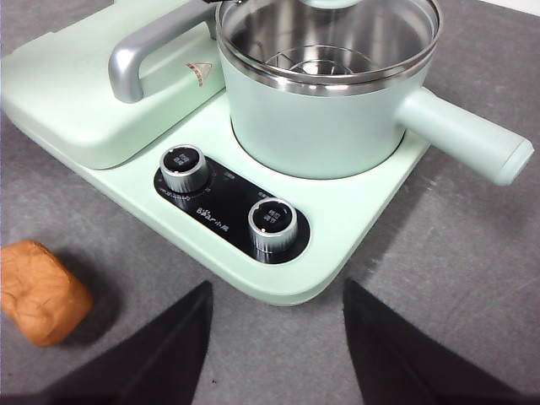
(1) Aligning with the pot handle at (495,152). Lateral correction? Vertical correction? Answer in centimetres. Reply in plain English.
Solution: Go 12.9 centimetres to the right and 1.7 centimetres up.
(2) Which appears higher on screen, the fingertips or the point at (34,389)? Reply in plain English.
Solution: The fingertips are higher in the photo.
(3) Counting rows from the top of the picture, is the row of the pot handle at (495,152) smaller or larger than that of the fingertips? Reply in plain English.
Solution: The row number is smaller for the pot handle at (495,152).
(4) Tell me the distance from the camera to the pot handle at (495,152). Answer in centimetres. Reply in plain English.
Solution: About 22.6 centimetres from the camera.
